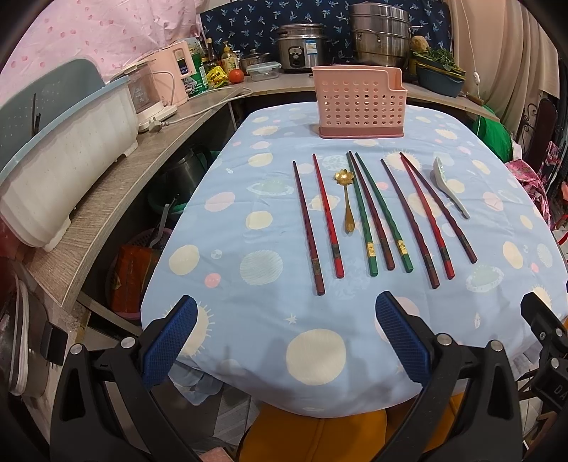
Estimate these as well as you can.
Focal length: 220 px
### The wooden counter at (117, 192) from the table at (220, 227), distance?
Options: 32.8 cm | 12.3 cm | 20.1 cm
20.1 cm

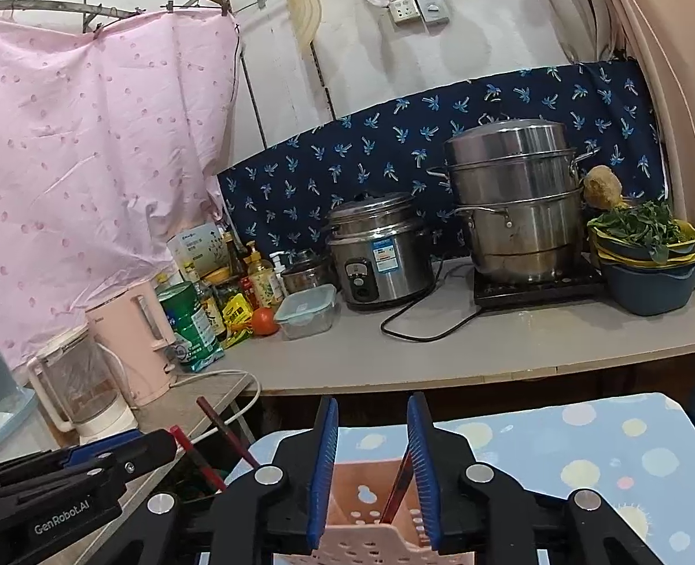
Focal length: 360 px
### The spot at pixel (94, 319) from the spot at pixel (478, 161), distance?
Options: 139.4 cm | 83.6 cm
83.6 cm

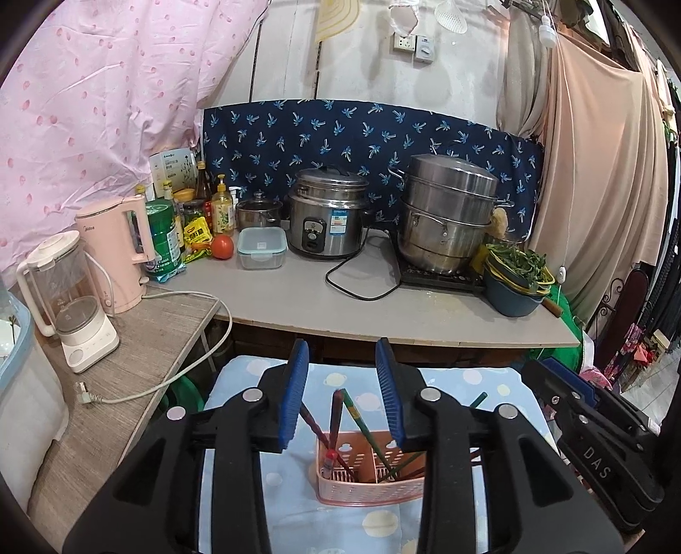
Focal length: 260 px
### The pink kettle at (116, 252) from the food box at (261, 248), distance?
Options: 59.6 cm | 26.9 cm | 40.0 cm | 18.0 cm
40.0 cm

